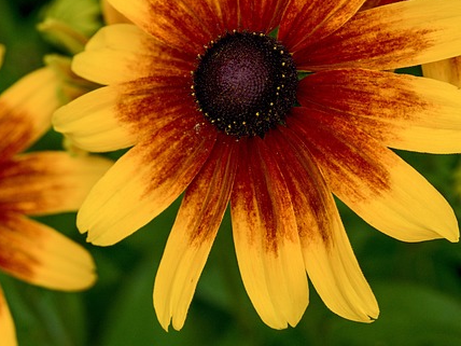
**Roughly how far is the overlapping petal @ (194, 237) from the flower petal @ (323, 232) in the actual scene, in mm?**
22

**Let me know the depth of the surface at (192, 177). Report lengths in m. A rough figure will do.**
0.23

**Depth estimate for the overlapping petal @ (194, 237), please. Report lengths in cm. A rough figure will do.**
23

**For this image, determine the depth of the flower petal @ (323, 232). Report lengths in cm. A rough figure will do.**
23

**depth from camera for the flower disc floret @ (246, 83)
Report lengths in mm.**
233

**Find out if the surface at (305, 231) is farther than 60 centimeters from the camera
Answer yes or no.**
No.

